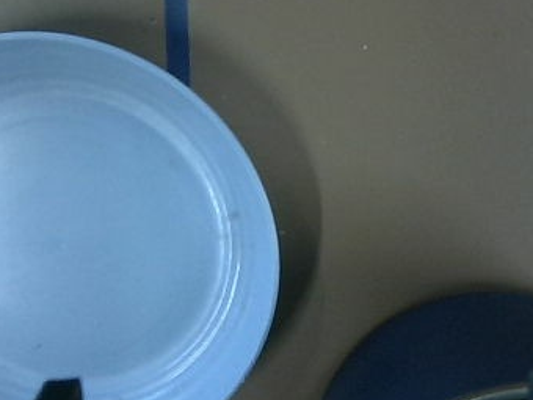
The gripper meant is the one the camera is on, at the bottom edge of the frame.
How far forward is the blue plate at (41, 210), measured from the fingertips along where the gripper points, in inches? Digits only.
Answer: 6.7
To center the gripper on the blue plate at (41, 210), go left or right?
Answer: left
